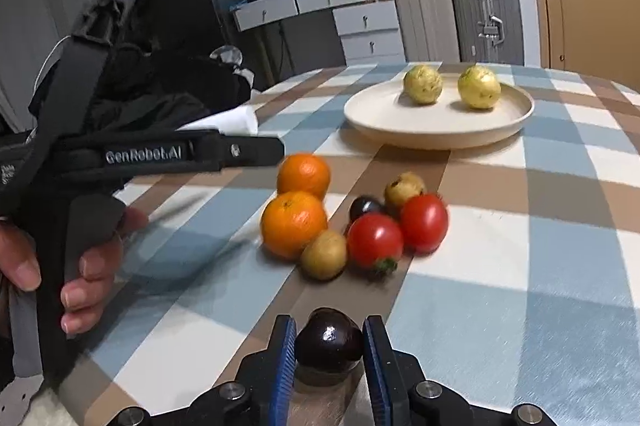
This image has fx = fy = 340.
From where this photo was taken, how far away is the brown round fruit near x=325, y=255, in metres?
Roughly 0.182 m from the viewpoint.
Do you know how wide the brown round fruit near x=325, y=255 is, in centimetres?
My estimate is 2.9 cm.
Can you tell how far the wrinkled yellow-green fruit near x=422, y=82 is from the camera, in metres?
Its depth is about 0.348 m.
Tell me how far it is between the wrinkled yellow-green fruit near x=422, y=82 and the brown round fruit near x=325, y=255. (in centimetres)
Approximately 28.0 cm.
